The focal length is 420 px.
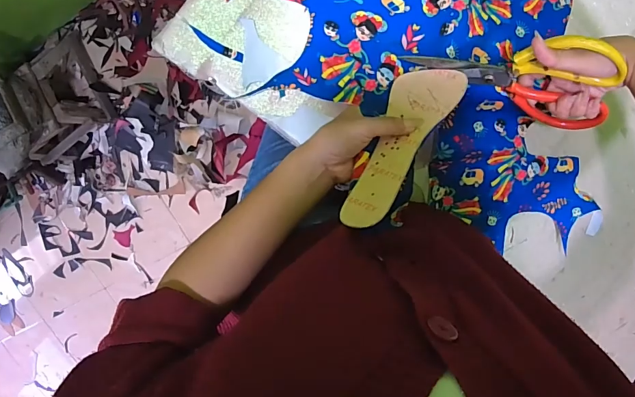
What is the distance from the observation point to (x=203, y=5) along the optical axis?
37.8 cm

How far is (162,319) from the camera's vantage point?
29.1 cm

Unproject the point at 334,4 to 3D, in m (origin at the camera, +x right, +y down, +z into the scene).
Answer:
(0.015, -0.193, 0.390)

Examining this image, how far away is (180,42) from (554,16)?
41.1 centimetres

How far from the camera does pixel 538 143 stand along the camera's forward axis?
0.446 meters

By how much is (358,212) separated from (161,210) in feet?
3.319

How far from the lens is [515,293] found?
27.6 centimetres

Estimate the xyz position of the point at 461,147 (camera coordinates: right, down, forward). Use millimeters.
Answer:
(149, -52, 416)

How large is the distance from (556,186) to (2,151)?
940 millimetres

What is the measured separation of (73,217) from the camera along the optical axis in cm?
122.1

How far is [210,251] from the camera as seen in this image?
13.73 inches

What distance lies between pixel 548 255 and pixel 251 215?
382mm

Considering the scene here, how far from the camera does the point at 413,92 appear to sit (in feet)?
1.259

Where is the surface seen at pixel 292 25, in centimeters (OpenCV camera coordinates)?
(-2.7, -17.2, 39.6)

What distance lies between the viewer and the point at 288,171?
37.7cm

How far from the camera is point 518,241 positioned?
18.86 inches
